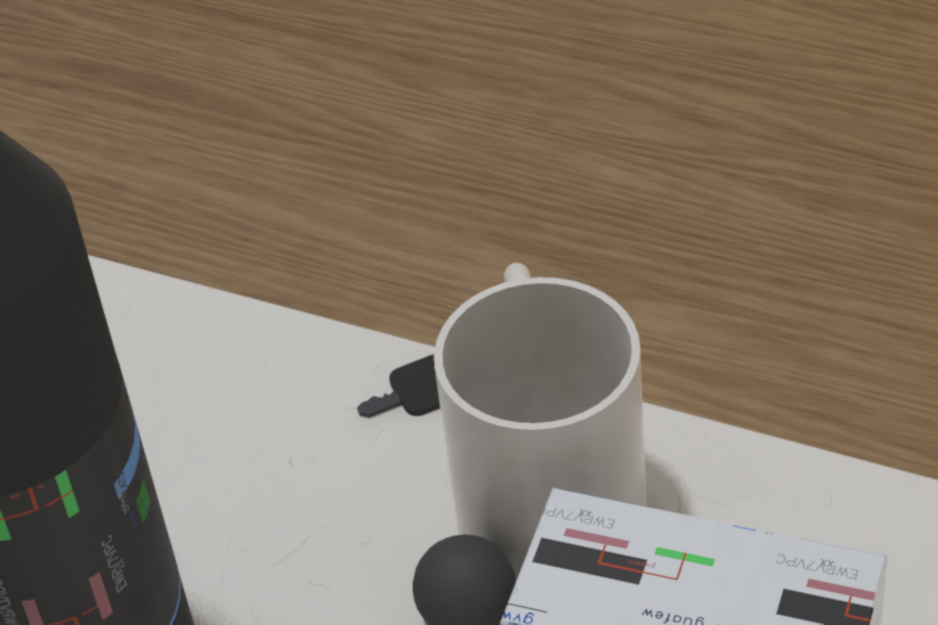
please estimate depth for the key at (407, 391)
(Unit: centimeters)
96.0
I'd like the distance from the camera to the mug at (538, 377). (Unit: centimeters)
90.6
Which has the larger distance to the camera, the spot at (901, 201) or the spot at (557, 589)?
spot at (901, 201)
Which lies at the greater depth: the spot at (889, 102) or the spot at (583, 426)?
spot at (889, 102)
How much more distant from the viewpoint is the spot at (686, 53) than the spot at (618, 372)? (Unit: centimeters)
154.4
